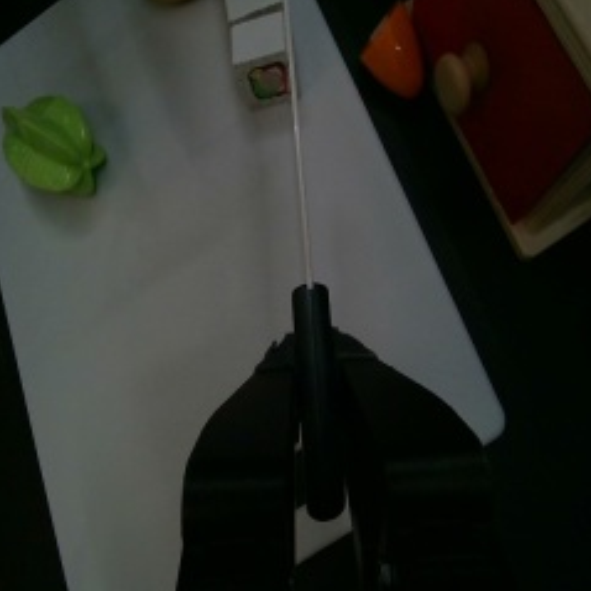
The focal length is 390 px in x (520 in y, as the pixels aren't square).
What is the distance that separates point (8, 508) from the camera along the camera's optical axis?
246mm

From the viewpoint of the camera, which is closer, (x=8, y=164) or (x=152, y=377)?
(x=152, y=377)

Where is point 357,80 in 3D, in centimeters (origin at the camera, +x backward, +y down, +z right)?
(-26.1, -10.8, 4.1)

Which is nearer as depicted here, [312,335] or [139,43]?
[312,335]

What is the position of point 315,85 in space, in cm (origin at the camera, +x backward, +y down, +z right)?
(-26.1, -10.6, 1.3)

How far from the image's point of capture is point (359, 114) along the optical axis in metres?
0.26

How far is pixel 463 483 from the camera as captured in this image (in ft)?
0.23

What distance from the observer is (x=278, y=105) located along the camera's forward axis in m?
0.26

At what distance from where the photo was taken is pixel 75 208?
0.27 metres

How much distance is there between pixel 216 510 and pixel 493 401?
0.20 meters

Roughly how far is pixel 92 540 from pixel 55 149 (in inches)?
7.24

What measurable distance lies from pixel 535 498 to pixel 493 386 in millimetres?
49

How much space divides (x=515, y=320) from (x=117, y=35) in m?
0.31

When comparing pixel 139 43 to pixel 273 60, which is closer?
pixel 273 60

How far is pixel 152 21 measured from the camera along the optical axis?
284 millimetres

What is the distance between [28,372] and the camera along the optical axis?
0.26 meters

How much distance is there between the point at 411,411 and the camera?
0.278 feet

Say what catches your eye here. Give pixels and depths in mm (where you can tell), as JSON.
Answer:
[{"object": "white cutting board", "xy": [201, 310], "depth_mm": 247}, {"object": "cleaver", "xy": [307, 223]}]
